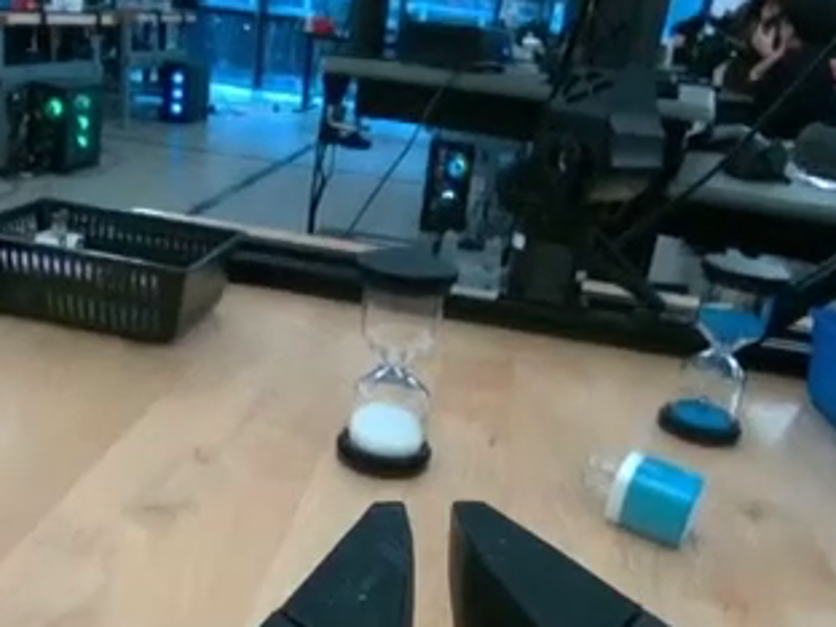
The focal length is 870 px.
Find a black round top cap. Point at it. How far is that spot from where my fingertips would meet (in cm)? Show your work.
Where the fingertips would meet: at (422, 530), depth ≈ 11.0 cm
Black round top cap: at (403, 271), depth ≈ 38.1 cm
Ahead = object depth - fingertip depth = 38.1 - 11.0 = 27.1 cm
Right of the fingertips ≈ 1.7 cm
Down from the fingertips ≈ -6.6 cm
Distance = √(ahead² + right² + down²) = √(27.1² + 1.7² + (-6.6)²) = 27.9 cm
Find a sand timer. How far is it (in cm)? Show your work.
Position in the image: (743, 280)
Edge pixels: (696, 443), (749, 257)
Size in pixels = √((749 - 696)² + (443 - 257)²) = 193 px
Physical size ≈ 10.5 cm
Distance = focal length · physical size / size in pixels = 870 · 10.5 / 193 = 47.3 cm
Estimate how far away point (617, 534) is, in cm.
38.3
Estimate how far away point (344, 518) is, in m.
0.372
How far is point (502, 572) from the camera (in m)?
0.084
